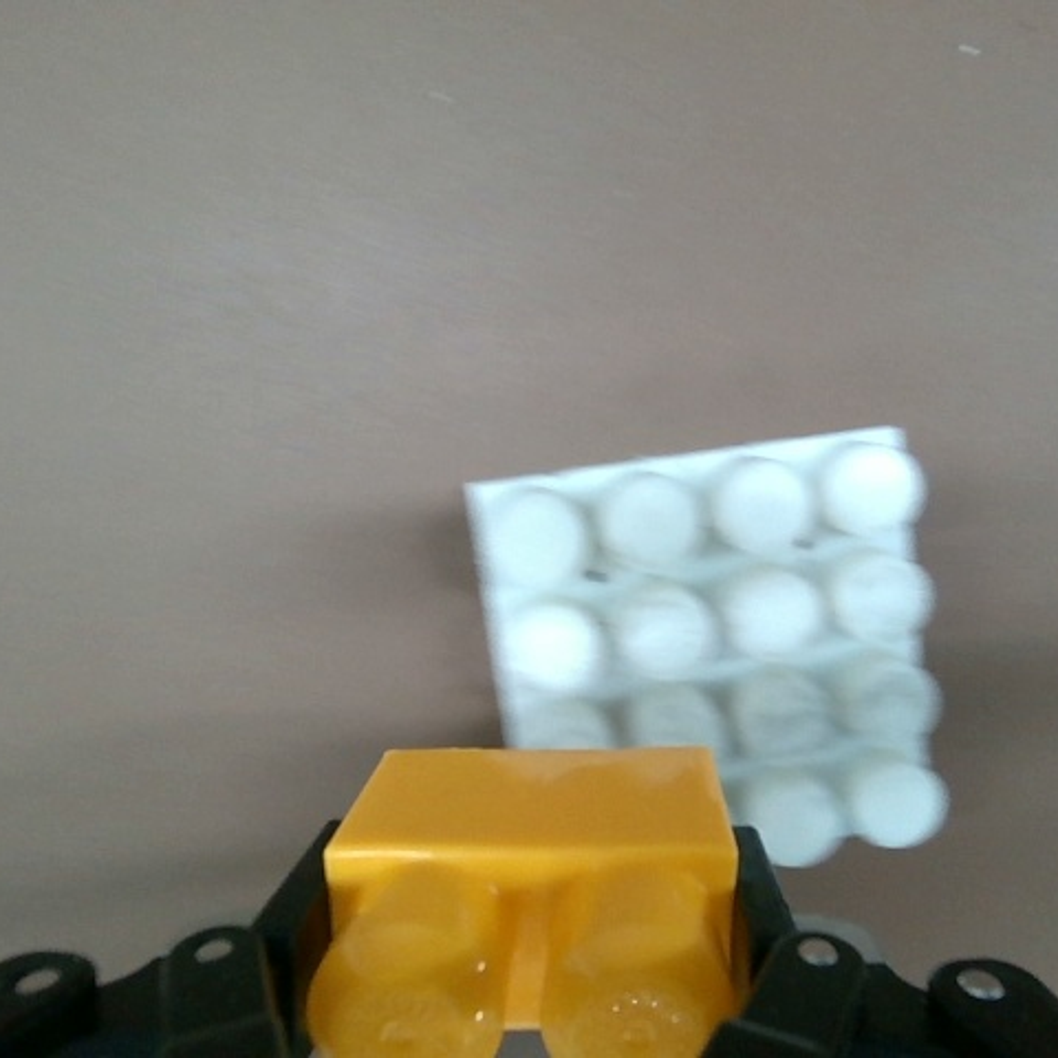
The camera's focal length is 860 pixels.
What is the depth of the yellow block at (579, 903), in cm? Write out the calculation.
True size ≈ 6.0 cm
Edge pixels: (331, 903), (730, 903)
Size in the image = 730 − 331 = 399 px
Distance = focal length × true size / size in the image = 860 × 6.0 / 399 = 12.9 cm
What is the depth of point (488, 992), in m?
0.113
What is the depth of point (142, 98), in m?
0.225
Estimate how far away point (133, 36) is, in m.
0.223
